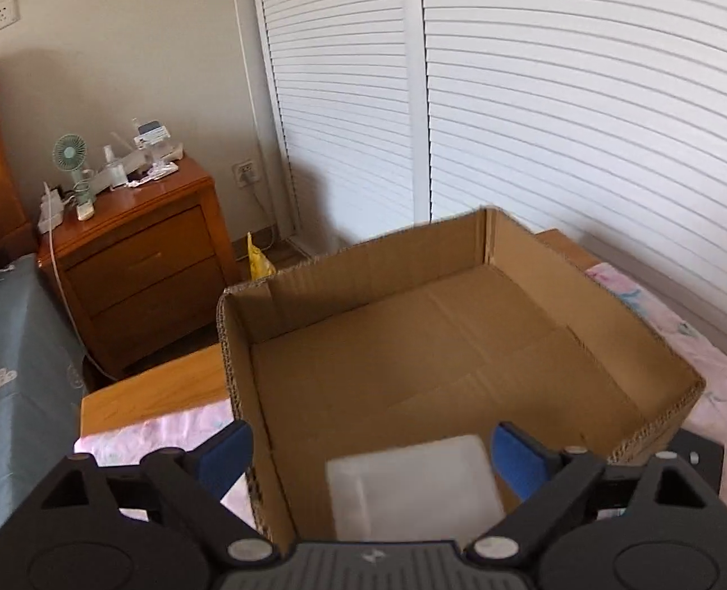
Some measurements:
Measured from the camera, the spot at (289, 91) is 113 cm away.
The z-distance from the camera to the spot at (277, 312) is 33 cm.
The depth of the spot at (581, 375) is 27 cm.
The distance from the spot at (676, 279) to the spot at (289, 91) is 110 cm.
